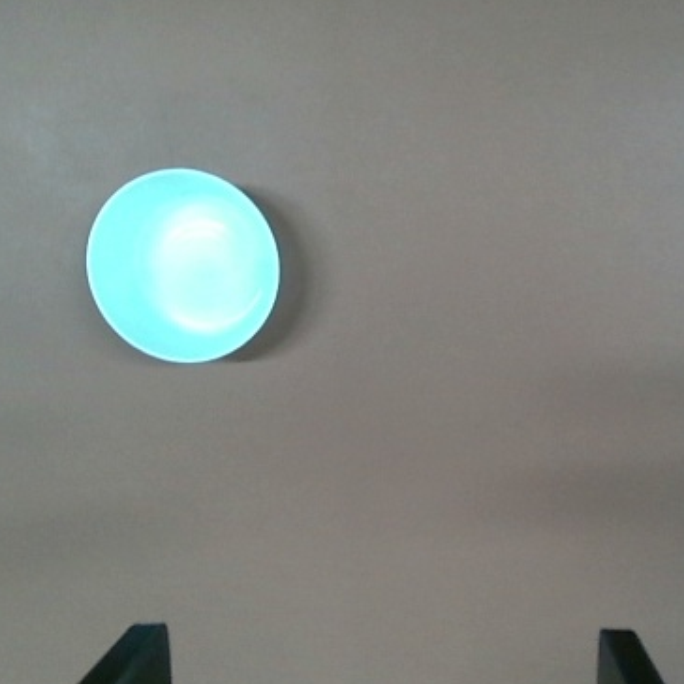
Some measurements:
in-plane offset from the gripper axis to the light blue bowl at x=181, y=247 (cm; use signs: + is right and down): [-16, -11]
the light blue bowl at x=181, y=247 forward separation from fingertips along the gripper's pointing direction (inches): 13
